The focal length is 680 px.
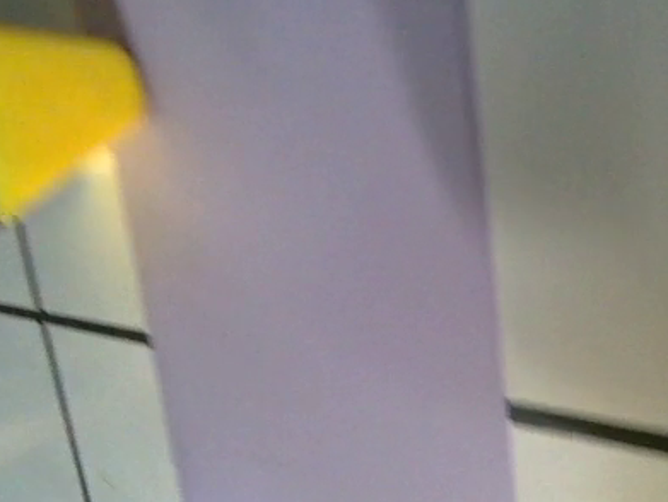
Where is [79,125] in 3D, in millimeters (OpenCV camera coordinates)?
(-48, -24, 138)

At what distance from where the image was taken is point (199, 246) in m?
0.151

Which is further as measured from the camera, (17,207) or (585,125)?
(17,207)

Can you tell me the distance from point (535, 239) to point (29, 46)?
3.83 inches

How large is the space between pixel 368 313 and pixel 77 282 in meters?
0.104

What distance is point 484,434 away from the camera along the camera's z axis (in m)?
0.110

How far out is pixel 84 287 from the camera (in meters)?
0.191

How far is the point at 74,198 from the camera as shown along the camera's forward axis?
7.24 inches

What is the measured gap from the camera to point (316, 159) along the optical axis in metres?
0.123

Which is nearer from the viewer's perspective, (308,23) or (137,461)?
(308,23)

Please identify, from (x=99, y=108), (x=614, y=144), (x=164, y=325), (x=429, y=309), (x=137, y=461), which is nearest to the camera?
(x=614, y=144)

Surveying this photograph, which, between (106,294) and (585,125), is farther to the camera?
(106,294)

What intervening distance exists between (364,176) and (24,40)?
0.067m

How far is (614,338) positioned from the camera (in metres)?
0.091

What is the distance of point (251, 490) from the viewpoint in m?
0.159

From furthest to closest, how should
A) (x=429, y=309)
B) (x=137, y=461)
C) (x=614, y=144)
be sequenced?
(x=137, y=461)
(x=429, y=309)
(x=614, y=144)

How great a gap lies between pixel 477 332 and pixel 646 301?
0.092 feet

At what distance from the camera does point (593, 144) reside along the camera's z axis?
0.088m

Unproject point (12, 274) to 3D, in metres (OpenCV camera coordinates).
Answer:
(-0.099, 0.008, 0.220)

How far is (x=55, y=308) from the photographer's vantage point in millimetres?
206

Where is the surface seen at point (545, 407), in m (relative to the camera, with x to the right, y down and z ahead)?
(0.033, 0.024, 0.100)

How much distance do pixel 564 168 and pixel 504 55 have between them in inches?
0.70

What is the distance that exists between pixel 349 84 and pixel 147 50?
55 mm
